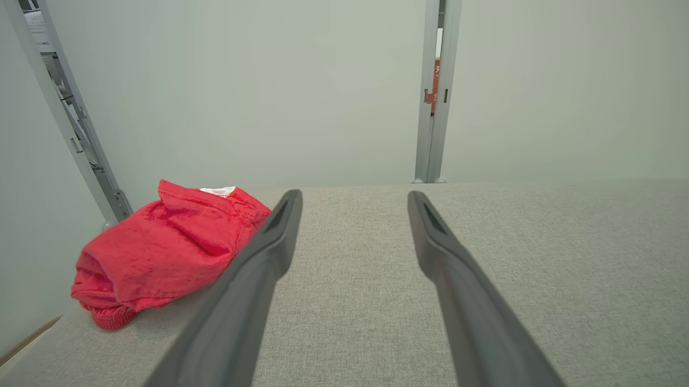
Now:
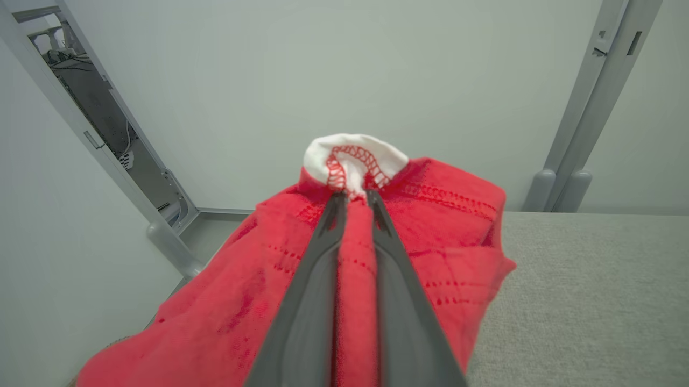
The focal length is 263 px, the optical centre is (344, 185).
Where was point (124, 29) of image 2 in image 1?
[109, 74]
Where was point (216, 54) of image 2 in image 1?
[182, 96]
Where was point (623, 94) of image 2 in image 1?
[448, 126]
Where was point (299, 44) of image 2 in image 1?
[244, 92]
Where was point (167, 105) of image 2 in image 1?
[133, 133]
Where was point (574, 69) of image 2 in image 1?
[415, 112]
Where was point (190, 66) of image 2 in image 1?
[160, 104]
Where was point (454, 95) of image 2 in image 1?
[348, 128]
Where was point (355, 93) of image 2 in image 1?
[283, 126]
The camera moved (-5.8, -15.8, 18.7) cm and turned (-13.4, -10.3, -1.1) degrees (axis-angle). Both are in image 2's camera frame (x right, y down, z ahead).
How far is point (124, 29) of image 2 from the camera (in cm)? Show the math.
Match in image 1: (109, 74)
Lens distortion: too large to triangulate
Depth: about 52.3 cm
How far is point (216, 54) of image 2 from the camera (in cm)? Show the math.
Match in image 1: (182, 96)
Lens distortion: small
With the camera's turn undone = (182, 96) rotated by (13.4, 10.3, 1.1) degrees = (230, 30)
Shift in y = 30 - 54 = -24 px
Pixels from centre = 30 - 185 = -155 px
Depth = (focal length * move down - pixels from centre * move ahead) / shift = (263 * (-15.8) - (-155) * 18.7) / (-24) = (-4155.4 - (-2898.5)) / (-24) = -1256.9 / (-24) = 52.4 cm
